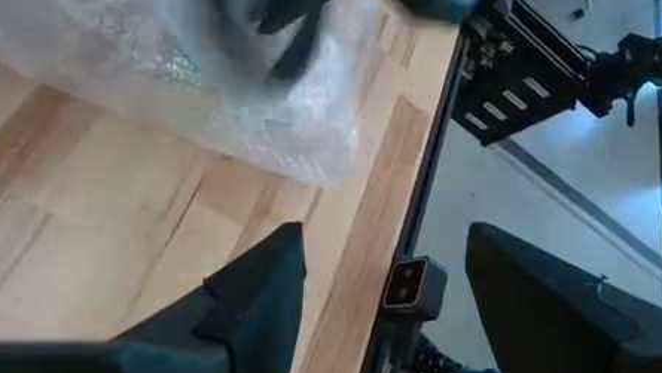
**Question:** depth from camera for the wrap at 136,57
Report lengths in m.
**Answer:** 0.385

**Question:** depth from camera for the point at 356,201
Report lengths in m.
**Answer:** 0.449

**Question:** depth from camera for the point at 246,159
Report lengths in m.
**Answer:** 0.406

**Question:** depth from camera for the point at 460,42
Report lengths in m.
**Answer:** 0.601

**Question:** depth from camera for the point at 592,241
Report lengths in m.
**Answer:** 1.894

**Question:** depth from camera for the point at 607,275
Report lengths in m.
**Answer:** 1.870

